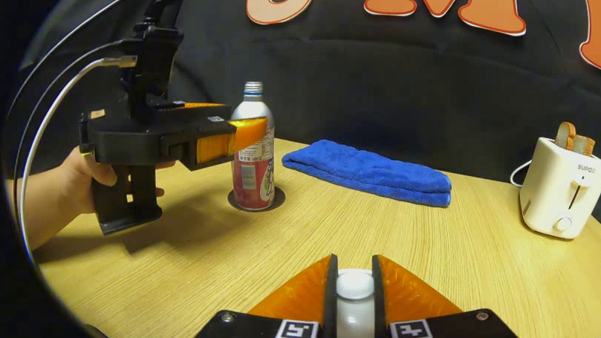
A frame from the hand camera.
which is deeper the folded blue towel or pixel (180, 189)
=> the folded blue towel
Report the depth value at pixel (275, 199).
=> 389 mm
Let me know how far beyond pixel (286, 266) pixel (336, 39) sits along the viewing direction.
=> 222 mm
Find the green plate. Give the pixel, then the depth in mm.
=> no green plate in this image
